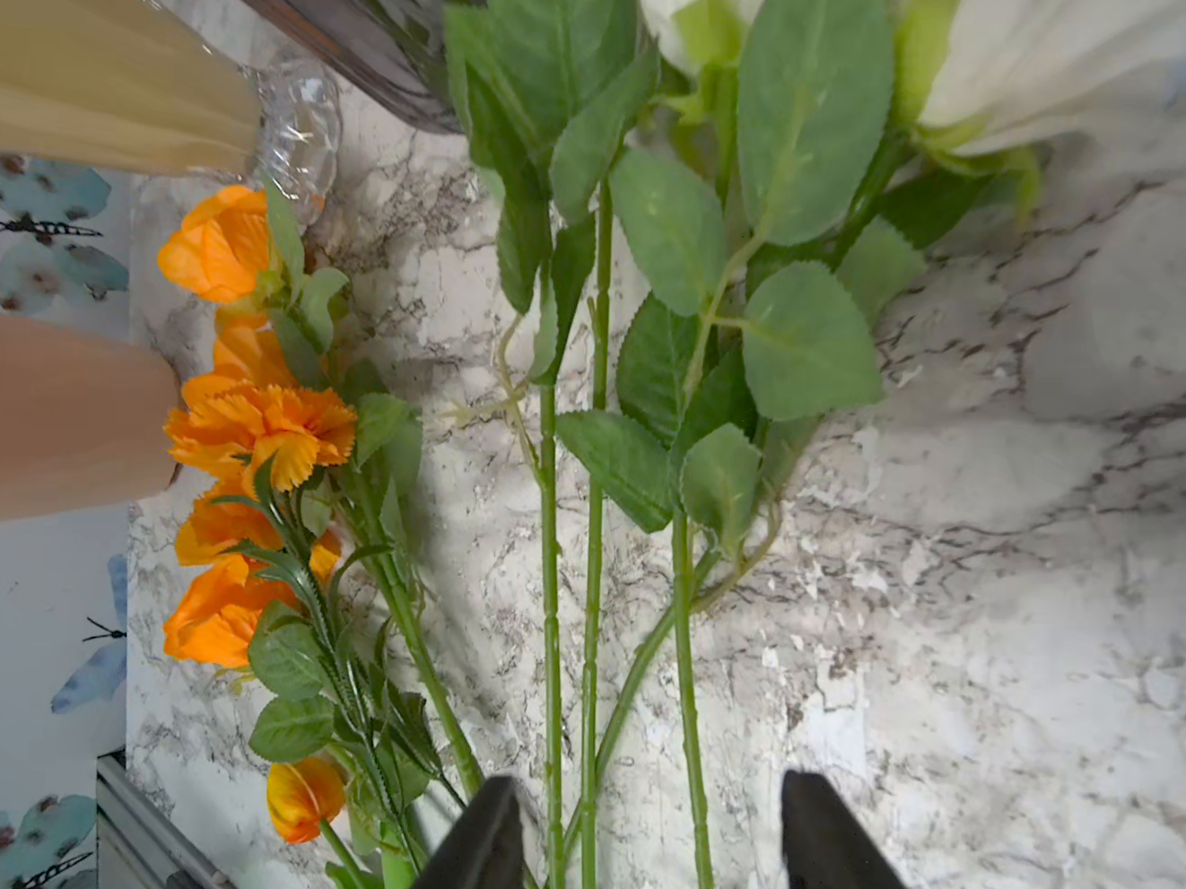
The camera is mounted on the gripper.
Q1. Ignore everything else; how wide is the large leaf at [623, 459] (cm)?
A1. 2.2 cm

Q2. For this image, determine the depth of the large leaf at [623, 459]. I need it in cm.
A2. 18.8 cm

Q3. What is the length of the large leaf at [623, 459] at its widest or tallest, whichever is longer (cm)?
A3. 4.1 cm

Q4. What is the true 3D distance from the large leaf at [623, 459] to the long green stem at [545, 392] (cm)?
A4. 3.6 cm

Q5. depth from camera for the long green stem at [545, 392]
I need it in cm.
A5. 20.1 cm

